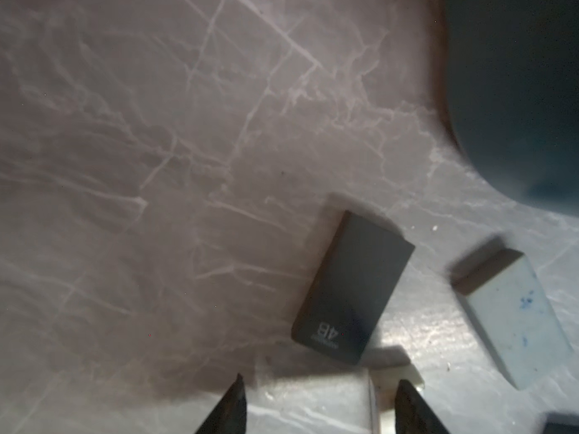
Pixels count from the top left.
Of the dark eraser located at <366, 256> or the white sleeved eraser located at <500, 293>, which one would someone be wrong to call the one on the left in this photo? The white sleeved eraser.
In a horizontally flipped copy of this photo, which side would the white sleeved eraser located at <500, 293> be on compared with the dark eraser located at <366, 256>, left or right? Left.
